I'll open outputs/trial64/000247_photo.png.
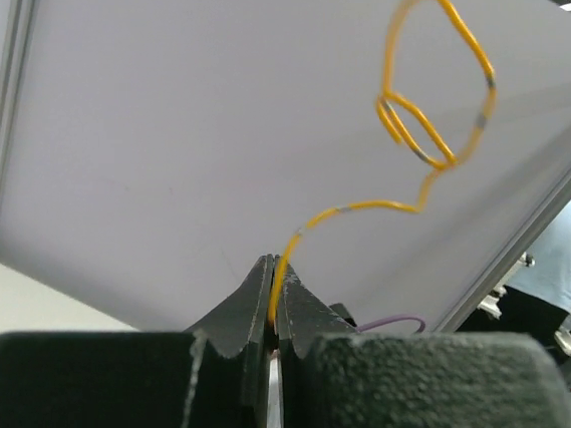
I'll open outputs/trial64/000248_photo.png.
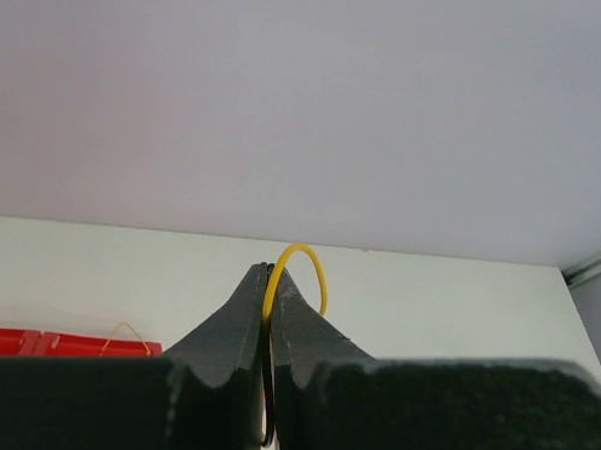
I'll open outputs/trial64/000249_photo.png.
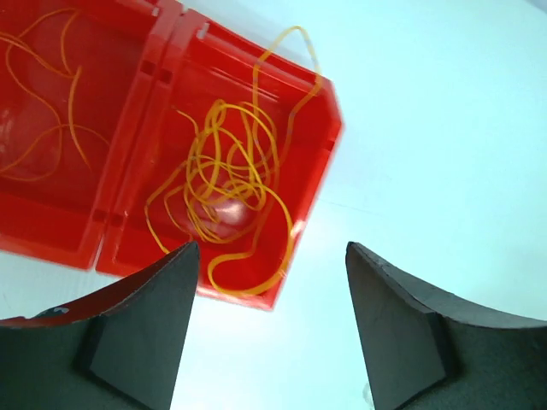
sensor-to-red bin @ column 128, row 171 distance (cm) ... 20.3
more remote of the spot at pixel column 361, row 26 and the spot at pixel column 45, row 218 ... spot at pixel column 361, row 26
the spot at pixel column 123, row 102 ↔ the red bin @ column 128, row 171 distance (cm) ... 7.8
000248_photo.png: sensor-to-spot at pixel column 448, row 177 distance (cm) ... 58.8
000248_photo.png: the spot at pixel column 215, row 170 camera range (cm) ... 52.0
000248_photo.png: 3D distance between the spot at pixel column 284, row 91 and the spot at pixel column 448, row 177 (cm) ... 25.6
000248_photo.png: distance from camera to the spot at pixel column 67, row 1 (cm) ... 32.9
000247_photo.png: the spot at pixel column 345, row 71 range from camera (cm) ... 68.0
